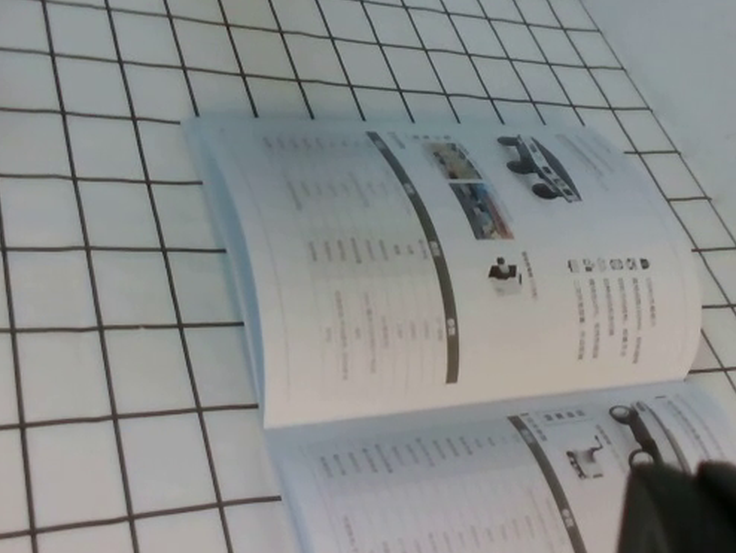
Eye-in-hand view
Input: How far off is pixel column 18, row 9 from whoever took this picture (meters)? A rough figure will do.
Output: Approximately 0.54 meters
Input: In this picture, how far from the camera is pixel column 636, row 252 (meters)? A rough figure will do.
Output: Approximately 0.55 meters
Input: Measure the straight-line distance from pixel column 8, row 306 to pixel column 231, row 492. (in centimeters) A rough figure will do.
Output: Approximately 14 centimeters
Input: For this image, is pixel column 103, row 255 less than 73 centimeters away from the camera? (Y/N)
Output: Y
